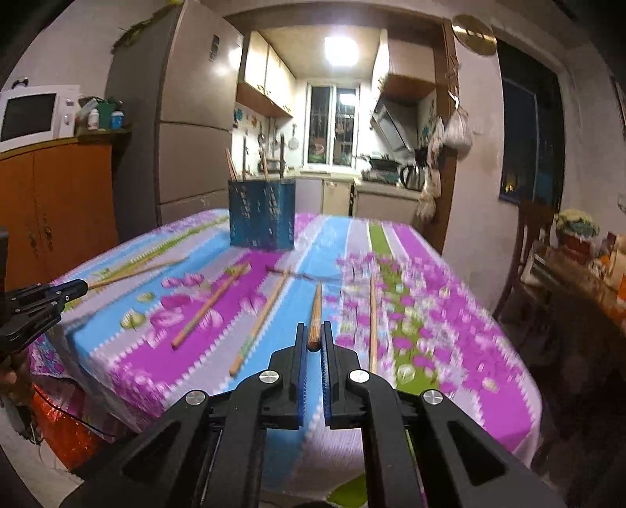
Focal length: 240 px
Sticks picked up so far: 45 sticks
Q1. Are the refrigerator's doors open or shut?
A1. They are shut.

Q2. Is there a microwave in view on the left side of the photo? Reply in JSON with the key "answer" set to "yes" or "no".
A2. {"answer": "yes"}

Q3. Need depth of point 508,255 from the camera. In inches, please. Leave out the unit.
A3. 50.6

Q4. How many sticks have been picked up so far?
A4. So far, 45 sticks have been picked up.

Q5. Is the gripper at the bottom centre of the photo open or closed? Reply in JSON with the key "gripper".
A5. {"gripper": "closed"}

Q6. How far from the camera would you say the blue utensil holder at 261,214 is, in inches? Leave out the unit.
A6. 17.7

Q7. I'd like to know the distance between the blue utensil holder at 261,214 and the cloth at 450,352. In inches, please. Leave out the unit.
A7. 15.3

